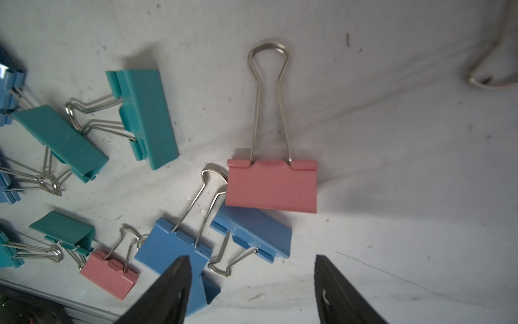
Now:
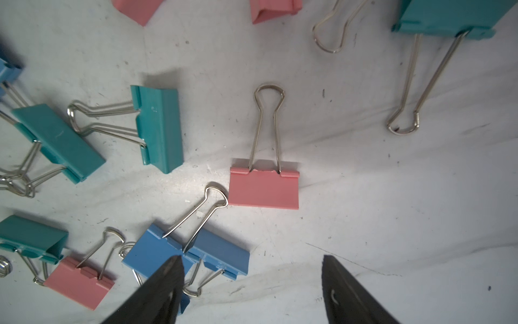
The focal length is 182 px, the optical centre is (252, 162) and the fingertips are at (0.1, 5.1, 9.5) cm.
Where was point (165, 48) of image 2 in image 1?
[137, 20]
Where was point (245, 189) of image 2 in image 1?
[247, 186]
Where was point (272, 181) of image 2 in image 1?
[281, 176]
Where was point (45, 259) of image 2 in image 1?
[78, 251]
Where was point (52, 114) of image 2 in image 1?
[55, 116]
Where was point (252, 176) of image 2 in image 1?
[255, 169]
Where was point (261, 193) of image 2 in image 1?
[267, 190]
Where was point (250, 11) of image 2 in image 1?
out of view
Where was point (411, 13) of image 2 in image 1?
out of view
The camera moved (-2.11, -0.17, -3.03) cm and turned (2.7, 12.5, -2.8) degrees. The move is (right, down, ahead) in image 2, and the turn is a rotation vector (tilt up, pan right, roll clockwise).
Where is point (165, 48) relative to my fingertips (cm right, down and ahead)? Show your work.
In image 1: (137, 20)
Lens distortion: small
Corrected for the turn = (137, 20) rotated by (-2.7, -12.5, 2.8) degrees = (87, 3)
Parallax in x = 87 − 165 = -78 px
Pixels from centre = 87 − 252 = -165 px
Depth = (focal length × move right − pixels from centre × move ahead) ÷ parallax = (182 × (-2.11) − (-165) × (-3.03)) ÷ (-78) = (-384.02 − 499.95) ÷ (-78) = -883.97 ÷ (-78) = 11.3 cm
Right of the camera ≈ -5.4 cm
Down from the camera ≈ -6.6 cm
Offset = (right, down, depth) − fingertips = (-5.4, -6.6, 11.3) − (0.1, 5.1, 9.5) = (-5.5, -11.7, 1.8) cm
Is that point where the fingertips would close? no
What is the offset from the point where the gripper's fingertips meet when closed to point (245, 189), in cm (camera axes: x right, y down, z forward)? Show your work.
In image 1: (247, 186)
Lens distortion: small
Corrected for the turn = (247, 186) rotated by (-2.7, -12.5, 2.8) degrees = (205, 194)
Parallax in x = 205 − 245 = -40 px
Pixels from centre = 205 − 252 = -47 px
Depth = (focal length × move right − pixels from centre × move ahead) ÷ parallax = (182 × (-2.11) − (-47) × (-3.03)) ÷ (-40) = (-384.02 − 142.41) ÷ (-40) = -526.43 ÷ (-40) = 13.2 cm
Right of the camera = (x − centre x) × depth ÷ focal length = (245 − 252) × 13.2 ÷ 182 = -0.5 cm
Down from the camera = (y − centre y) × depth ÷ focal length = (189 − 162) × 13.2 ÷ 182 = 2.0 cm
Offset = (right, down, depth) − fingertips = (-0.5, 2.0, 13.2) − (0.1, 5.1, 9.5) = (-0.6, -3.1, 3.7) cm
Is that point where the fingertips would close? no
